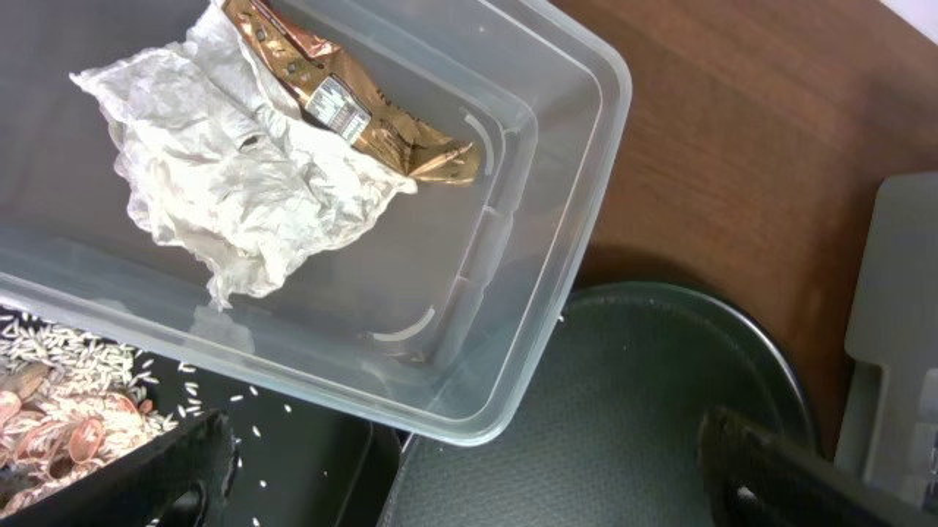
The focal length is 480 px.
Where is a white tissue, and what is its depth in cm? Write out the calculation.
Pixel: (258, 192)
Opposite edges: (143, 229), (286, 92)
Size in the image = √((286 − 143)² + (229 − 92)²) = 198 px
Physical size ≈ 9.7 cm
Depth = focal length × physical size ÷ size in the image = 480 × 9.7 ÷ 198 = 23.5 cm
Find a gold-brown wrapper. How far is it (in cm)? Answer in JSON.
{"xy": [324, 78], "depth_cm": 24.2}
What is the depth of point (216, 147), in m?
0.216
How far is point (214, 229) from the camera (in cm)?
22.3
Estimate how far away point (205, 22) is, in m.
0.232
